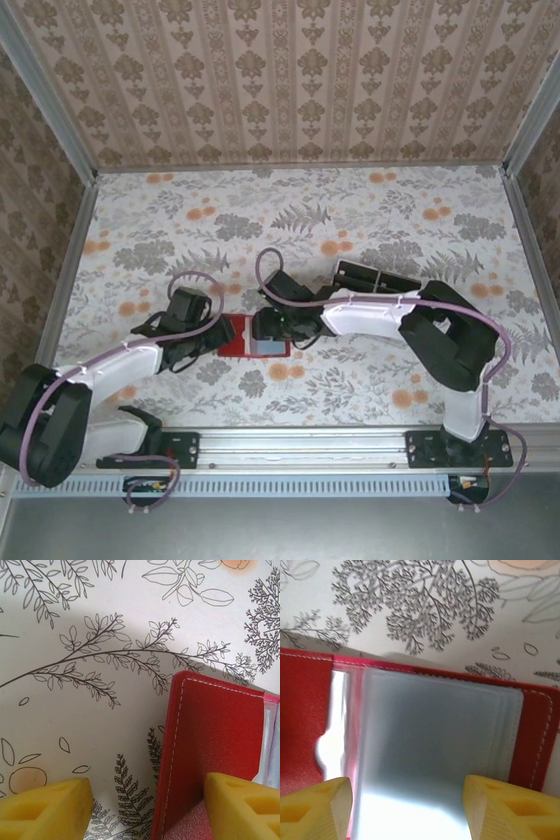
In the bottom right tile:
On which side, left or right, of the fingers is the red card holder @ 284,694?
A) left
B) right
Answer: A
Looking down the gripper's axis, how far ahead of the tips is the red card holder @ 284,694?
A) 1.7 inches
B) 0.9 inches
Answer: A
